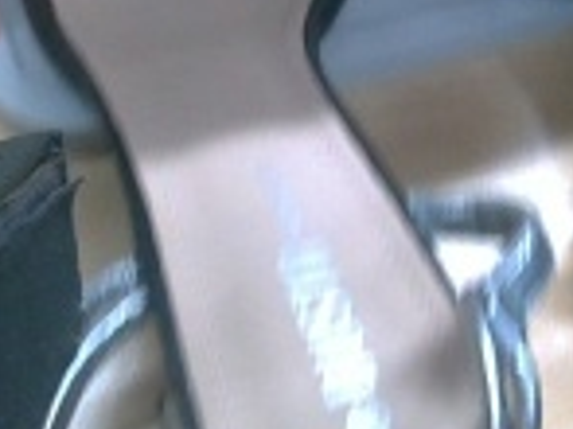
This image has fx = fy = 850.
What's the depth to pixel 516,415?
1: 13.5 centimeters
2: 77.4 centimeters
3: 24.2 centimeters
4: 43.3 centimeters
1
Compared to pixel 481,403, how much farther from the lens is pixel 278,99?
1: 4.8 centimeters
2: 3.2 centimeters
2
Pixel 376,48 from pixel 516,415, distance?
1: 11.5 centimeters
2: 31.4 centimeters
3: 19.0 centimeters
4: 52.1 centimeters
1
